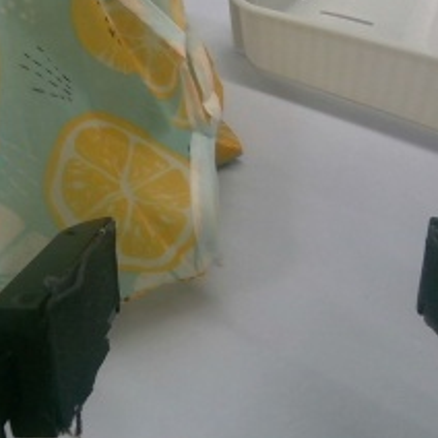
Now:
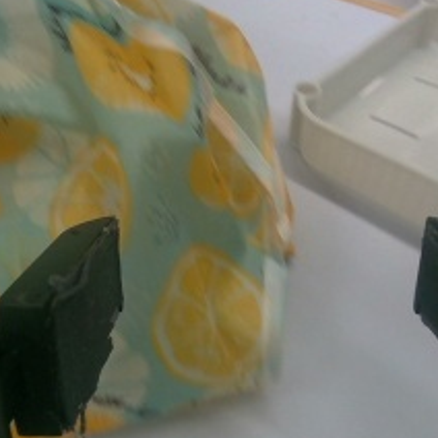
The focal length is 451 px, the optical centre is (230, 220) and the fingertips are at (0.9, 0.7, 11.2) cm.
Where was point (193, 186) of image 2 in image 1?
[81, 37]
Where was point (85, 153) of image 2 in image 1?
out of view
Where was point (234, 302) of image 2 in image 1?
[155, 177]
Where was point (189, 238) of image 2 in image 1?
[86, 100]
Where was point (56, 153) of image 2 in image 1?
out of view
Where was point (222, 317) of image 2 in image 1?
[141, 192]
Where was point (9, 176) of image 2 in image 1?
out of view
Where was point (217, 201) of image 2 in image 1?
[119, 62]
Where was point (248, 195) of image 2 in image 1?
[165, 73]
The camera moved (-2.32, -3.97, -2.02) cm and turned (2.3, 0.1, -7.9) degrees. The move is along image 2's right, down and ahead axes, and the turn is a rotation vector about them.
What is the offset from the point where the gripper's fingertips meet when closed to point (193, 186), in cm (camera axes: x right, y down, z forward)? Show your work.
In image 1: (81, 37)
Lens distortion: small
With the camera's turn undone = (81, 37) rotated by (-2.3, -0.1, 7.9) degrees = (107, 39)
Parallax in y = 39 - 186 = -147 px
Pixels from centre = 39 - 220 = -181 px
Depth = (focal length × move down - pixels from centre × move ahead) / parallax = (451 × (-3.97) - (-181) × (-2.02)) / (-147) = (-1790.47 - 365.62) / (-147) = -2156.09 / (-147) = 14.7 cm
Right of the camera = (x - centre x) × depth / focal length = (193 - 230) × 14.7 / 451 = -1.2 cm
Down from the camera = (y - centre y) × depth / focal length = (186 - 220) × 14.7 / 451 = -1.1 cm
From the fingertips = (right, down, depth) - fingertips = (-1.2, -1.1, 14.7) - (0.9, 0.7, 11.2) = (-2.1, -1.8, 3.5) cm
If I closed now, would that point be between the fingertips? no
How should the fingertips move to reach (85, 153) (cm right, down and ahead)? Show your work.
In image 1: out of view, so can't triangulate
Depth ≈ 15.4 cm
Right of the camera = (x - centre x) × depth / focal length = (85 - 230) × 15.4 / 451 = -5.0 cm
Down from the camera = (y - centre y) × depth / focal length = (153 - 220) × 15.4 / 451 = -2.3 cm
From the fingertips = (right, down, depth) - fingertips = (-5.0, -2.3, 15.4) - (0.9, 0.7, 11.2) = (-5.9, -3.0, 4.2) cm
If I closed now, would that point be between the fingertips? no
